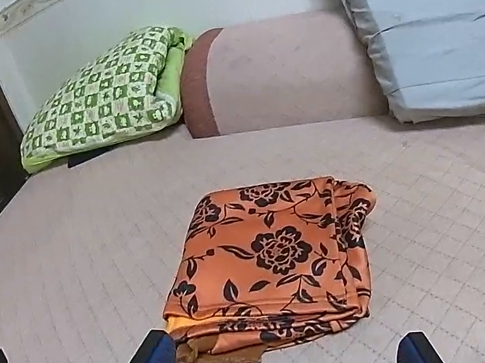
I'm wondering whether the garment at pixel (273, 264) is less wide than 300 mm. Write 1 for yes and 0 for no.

1

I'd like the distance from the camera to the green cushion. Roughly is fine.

848 mm

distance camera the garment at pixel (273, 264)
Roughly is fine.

457 mm

